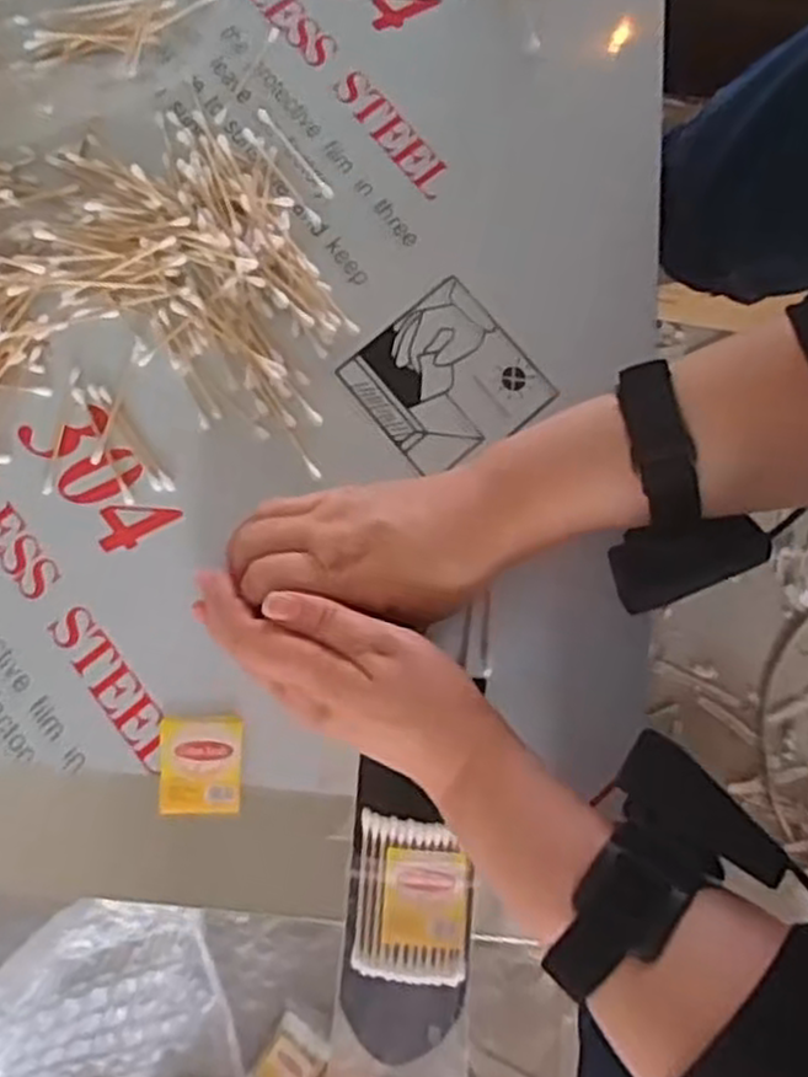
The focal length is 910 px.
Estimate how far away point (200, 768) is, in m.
0.46
